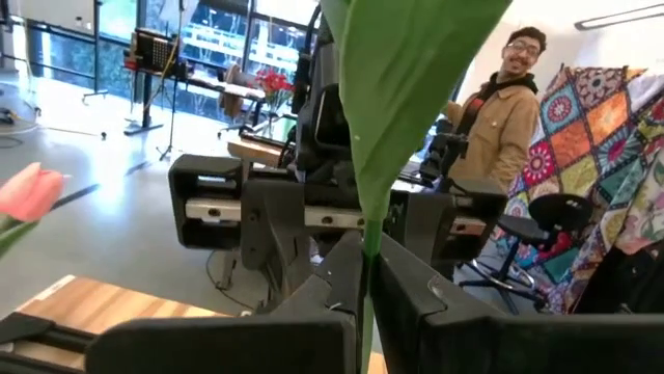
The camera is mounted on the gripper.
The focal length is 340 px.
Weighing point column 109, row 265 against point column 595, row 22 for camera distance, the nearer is point column 109, row 265.
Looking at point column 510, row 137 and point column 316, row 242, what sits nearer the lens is point column 316, row 242.
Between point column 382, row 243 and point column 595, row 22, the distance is 15 ft.
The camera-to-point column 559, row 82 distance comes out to 9 ft.
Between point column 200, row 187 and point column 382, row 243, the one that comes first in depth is point column 382, row 243.
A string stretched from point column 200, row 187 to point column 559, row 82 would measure 11 ft.
